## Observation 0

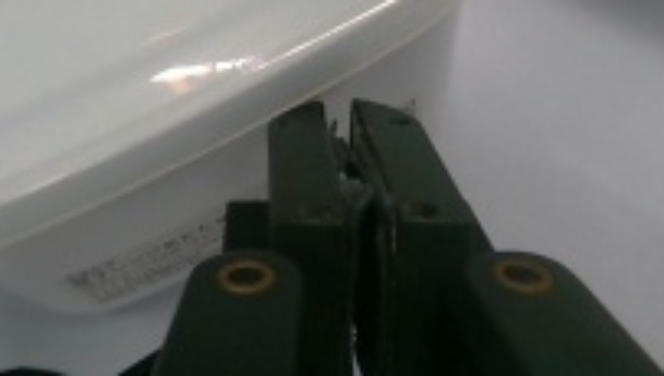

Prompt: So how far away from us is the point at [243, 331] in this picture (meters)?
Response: 0.064 m

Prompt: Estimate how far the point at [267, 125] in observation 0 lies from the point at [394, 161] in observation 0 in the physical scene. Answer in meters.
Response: 0.022 m

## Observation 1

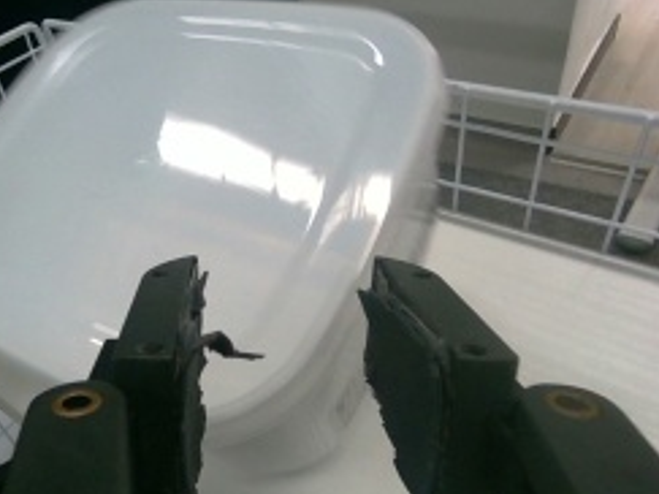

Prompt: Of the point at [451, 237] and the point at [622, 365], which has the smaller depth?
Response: the point at [622, 365]

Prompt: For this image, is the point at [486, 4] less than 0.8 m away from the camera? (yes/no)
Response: no

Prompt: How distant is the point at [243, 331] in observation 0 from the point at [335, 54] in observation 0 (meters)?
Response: 0.045 m

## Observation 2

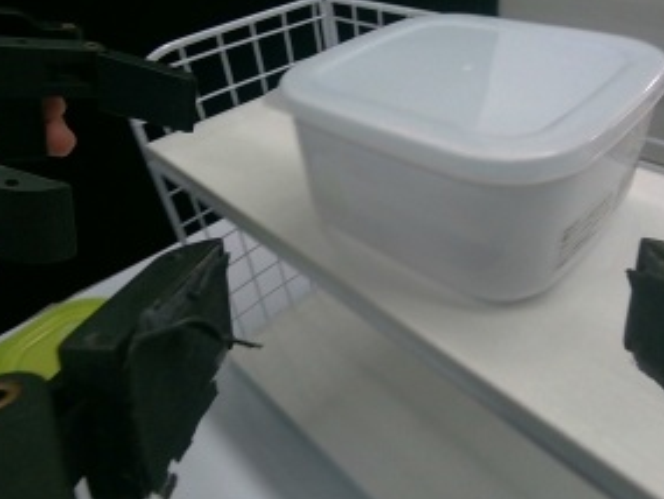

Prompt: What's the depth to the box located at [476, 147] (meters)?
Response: 0.138 m

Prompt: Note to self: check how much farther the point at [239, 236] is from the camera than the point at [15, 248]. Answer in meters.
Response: 0.438 m

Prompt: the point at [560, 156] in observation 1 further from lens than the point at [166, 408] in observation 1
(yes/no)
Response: yes

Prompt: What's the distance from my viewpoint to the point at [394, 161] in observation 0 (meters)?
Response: 0.088 m

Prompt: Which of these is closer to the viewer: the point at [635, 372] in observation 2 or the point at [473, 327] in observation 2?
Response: the point at [635, 372] in observation 2

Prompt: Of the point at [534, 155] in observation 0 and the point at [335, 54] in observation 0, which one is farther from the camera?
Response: the point at [534, 155] in observation 0

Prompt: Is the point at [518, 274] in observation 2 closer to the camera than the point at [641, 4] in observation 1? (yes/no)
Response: yes

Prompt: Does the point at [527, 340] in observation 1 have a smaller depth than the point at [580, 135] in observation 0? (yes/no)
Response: no

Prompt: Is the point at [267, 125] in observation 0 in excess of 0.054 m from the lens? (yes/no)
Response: yes

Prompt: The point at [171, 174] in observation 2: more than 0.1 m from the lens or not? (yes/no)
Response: yes

